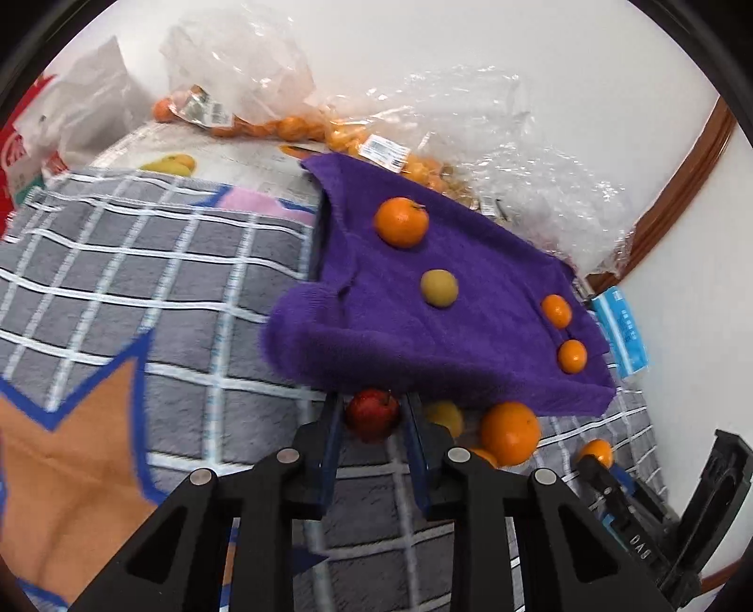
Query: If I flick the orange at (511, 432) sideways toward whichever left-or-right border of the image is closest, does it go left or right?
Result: right
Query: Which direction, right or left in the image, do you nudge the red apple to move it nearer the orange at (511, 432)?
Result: right
